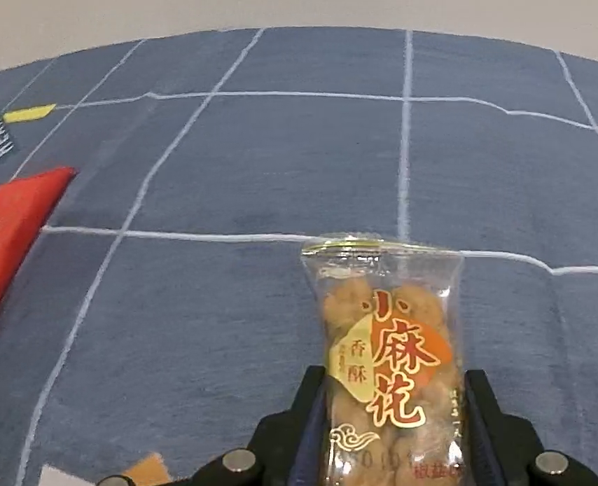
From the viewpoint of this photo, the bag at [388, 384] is 0.106 m away.
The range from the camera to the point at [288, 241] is 0.172 m.
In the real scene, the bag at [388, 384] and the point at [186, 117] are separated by 0.207 m, point to point.
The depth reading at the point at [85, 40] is 0.389 m.
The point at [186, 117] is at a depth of 0.252 m.
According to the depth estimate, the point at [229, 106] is 0.255 m from the camera.
